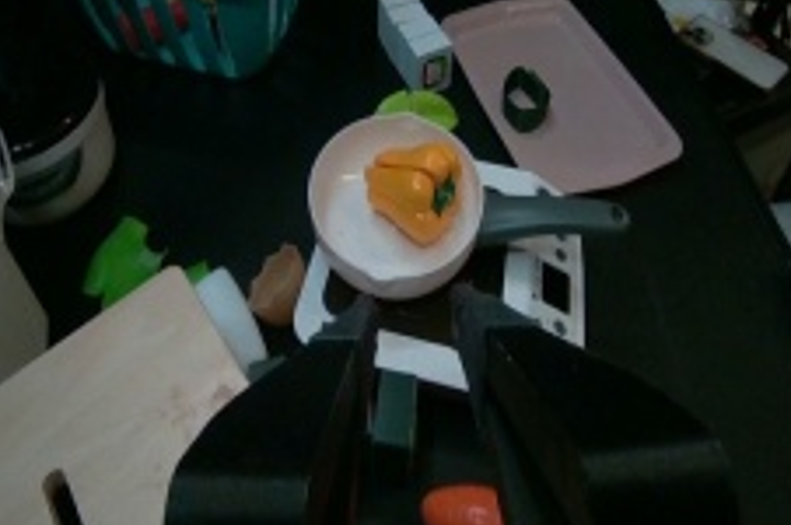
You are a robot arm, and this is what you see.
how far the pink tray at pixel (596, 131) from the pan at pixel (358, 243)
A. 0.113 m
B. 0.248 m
B
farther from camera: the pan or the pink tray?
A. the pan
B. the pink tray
B
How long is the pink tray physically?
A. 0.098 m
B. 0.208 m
B
